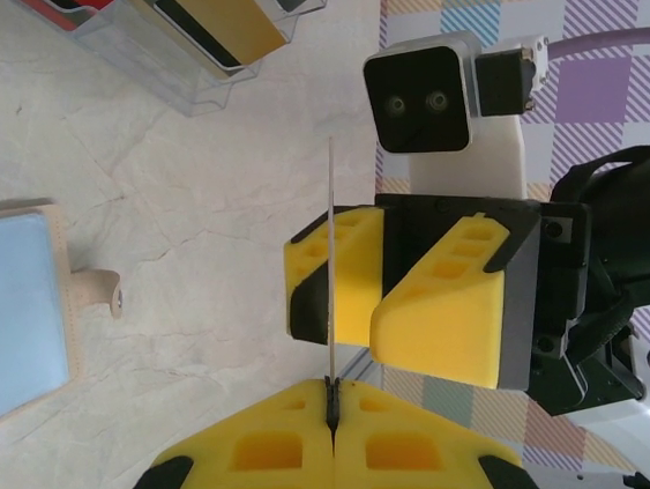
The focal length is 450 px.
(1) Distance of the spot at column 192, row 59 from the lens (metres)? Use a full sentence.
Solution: The spot at column 192, row 59 sits 0.33 m from the camera.
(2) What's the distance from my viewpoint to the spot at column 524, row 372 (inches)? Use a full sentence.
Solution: From where the picture was taken, the spot at column 524, row 372 is about 6 in away.
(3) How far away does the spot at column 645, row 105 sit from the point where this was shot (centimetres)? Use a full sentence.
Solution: The z-distance from the camera to the spot at column 645, row 105 is 60 cm.
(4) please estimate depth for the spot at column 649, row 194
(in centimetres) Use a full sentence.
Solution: The estimated depth of the spot at column 649, row 194 from the camera is 20 cm.
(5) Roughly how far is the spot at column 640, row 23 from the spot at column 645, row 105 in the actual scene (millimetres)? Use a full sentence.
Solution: Going straight from the spot at column 640, row 23 to the spot at column 645, row 105 covers 107 mm.
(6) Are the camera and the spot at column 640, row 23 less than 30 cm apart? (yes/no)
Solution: No
